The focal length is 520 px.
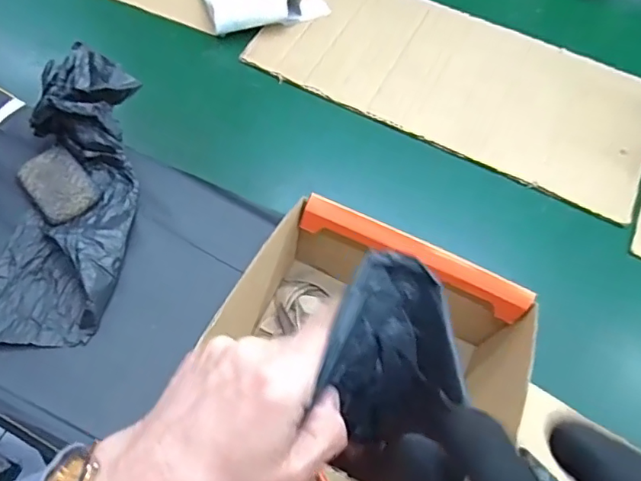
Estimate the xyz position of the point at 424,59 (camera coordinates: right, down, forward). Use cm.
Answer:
(13.9, -25.1, 76.5)

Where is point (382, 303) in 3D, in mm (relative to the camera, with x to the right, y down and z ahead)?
(29, 31, 259)

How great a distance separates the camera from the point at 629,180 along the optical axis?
694mm

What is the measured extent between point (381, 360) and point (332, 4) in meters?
0.68

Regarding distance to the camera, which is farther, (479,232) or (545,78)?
(545,78)

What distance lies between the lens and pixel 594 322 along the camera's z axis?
0.62 meters

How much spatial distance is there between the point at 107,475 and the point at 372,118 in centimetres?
56.9

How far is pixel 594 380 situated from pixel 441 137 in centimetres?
32.6

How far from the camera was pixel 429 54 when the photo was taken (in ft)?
2.53

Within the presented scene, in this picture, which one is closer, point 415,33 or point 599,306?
point 599,306

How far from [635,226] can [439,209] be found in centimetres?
21.2

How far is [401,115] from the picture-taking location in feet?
2.31

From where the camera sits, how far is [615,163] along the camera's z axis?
704mm

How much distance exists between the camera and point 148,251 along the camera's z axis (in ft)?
1.41

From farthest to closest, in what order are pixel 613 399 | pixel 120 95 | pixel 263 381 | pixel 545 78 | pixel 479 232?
pixel 545 78 > pixel 479 232 > pixel 613 399 > pixel 120 95 > pixel 263 381

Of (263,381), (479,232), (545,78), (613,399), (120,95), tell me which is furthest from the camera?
(545,78)

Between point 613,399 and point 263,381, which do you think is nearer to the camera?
point 263,381

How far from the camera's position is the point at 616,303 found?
0.62 meters

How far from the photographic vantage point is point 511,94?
743 millimetres

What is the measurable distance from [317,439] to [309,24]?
0.68 metres

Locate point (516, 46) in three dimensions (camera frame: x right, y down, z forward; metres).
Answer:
(0.266, -0.269, 0.786)

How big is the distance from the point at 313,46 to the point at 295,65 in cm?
5.0

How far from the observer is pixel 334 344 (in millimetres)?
234
